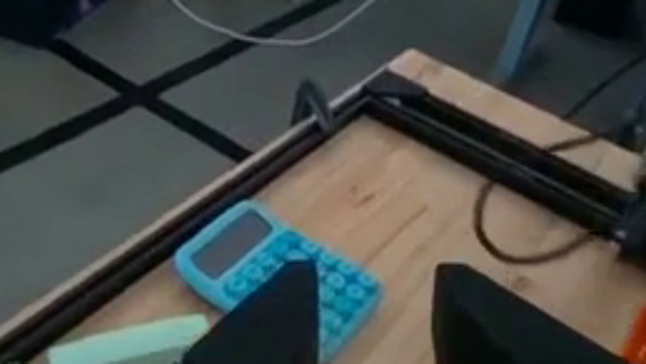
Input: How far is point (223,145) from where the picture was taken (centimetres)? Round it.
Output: 229 centimetres
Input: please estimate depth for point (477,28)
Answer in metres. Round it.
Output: 3.16 metres
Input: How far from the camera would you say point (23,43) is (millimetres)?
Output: 2490 millimetres
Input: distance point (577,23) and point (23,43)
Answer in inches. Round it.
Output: 86 inches
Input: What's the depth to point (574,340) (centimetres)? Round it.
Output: 8 centimetres
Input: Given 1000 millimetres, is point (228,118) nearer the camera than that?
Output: no
